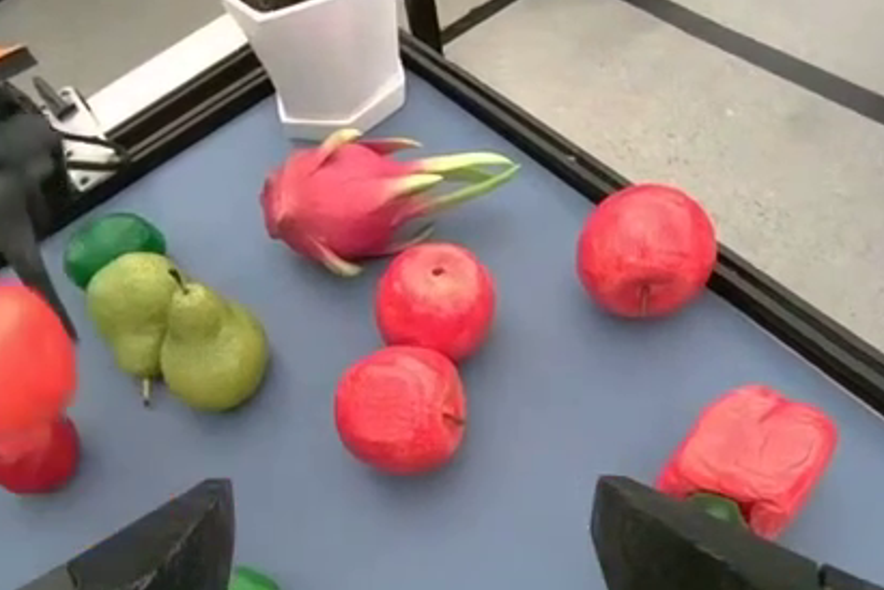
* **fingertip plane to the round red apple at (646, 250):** 32.1 cm
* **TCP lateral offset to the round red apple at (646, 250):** 16.9 cm right
